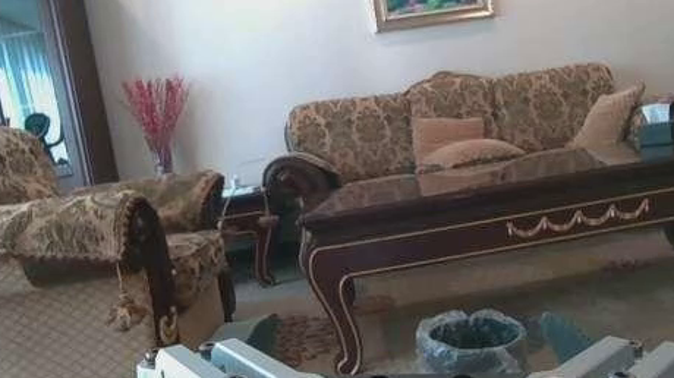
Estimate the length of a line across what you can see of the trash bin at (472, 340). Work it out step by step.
Physical span ≈ 22.4 cm
Edges: (416, 343), (526, 339)
Apparent span = √((526 - 416)² + (343 - 339)²) = 110 px
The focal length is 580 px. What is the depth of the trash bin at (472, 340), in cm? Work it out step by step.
Distance = focal length · physical span / apparent span = 580 · 22.4 / 110 = 118.1 cm
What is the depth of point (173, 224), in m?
2.189
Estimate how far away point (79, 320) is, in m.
1.477
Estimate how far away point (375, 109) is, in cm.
351.0
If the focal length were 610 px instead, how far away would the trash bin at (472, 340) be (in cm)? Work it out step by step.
Distance = focal length · physical span / apparent span = 610 · 22.4 / 110 = 124.2 cm
